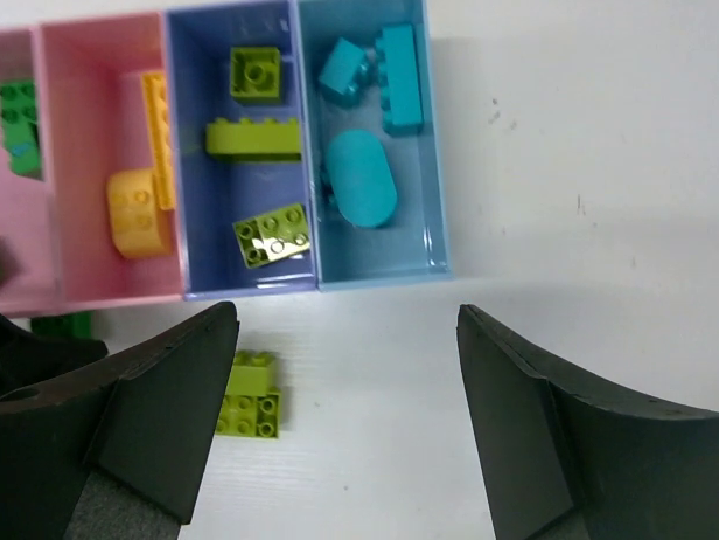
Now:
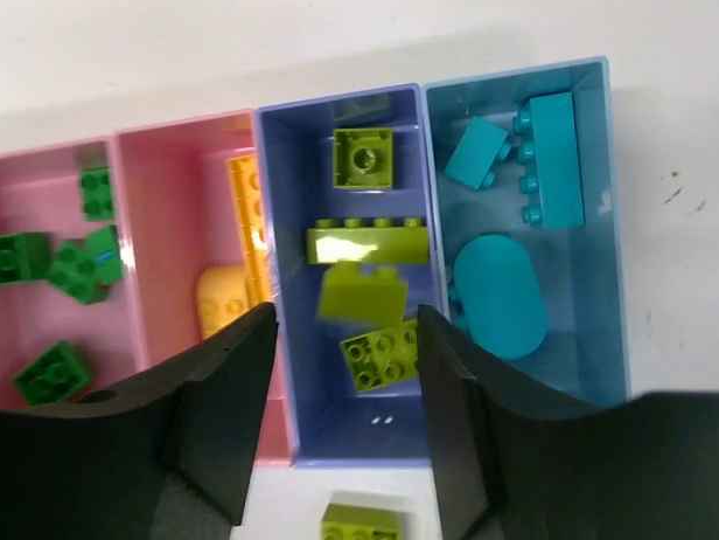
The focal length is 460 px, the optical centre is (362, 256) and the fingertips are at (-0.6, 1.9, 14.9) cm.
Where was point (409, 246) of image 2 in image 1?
[289, 138]
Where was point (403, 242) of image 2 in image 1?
[285, 137]
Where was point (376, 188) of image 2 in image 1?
[266, 99]
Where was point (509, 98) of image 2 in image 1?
[366, 27]
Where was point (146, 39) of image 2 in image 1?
out of view
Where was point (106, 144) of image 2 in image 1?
[29, 35]
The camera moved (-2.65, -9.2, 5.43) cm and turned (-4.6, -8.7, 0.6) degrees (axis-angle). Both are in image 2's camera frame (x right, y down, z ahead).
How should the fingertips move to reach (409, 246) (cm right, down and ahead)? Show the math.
Same point in image 1: (289, 138)
Lens distortion: small
With the camera's turn undone = (289, 138) rotated by (4.6, 8.7, -0.6) degrees = (357, 100)
Parallax in y = 100 − 246 = -146 px
Pixels from centre = 100 − 256 = -156 px
Depth = (focal length × move down − pixels from centre × move ahead) / parallax = (460 × (-9.2) − (-156) × 5.43) / (-146) = (-4232 − (-847.08)) / (-146) = -3384.92 / (-146) = 23.2 cm
Right of the camera = (x − centre x) × depth / focal length = (409 − 362) × 23.2 / 460 = 2.4 cm
Down from the camera = (y − centre y) × depth / focal length = (246 − 256) × 23.2 / 460 = -0.5 cm
Offset = (right, down, depth) − fingertips = (2.4, -0.5, 23.2) − (-0.6, 1.9, 14.9) = (3.0, -2.4, 8.3) cm
Between the fingers? no
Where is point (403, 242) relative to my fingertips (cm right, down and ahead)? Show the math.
Same point in image 1: (285, 137)
Lens distortion: small
With the camera's turn undone = (285, 137) rotated by (4.6, 8.7, -0.6) degrees = (353, 99)
Parallax in y = 99 − 242 = -143 px
Pixels from centre = 99 − 256 = -157 px
Depth = (focal length × move down − pixels from centre × move ahead) / parallax = (460 × (-9.2) − (-157) × 5.43) / (-143) = (-4232 − (-852.51)) / (-143) = -3379.49 / (-143) = 23.6 cm
Right of the camera = (x − centre x) × depth / focal length = (403 − 362) × 23.6 / 460 = 2.1 cm
Down from the camera = (y − centre y) × depth / focal length = (242 − 256) × 23.6 / 460 = -0.7 cm
Offset = (right, down, depth) − fingertips = (2.1, -0.7, 23.6) − (-0.6, 1.9, 14.9) = (2.7, -2.6, 8.7) cm
Between the fingers? no
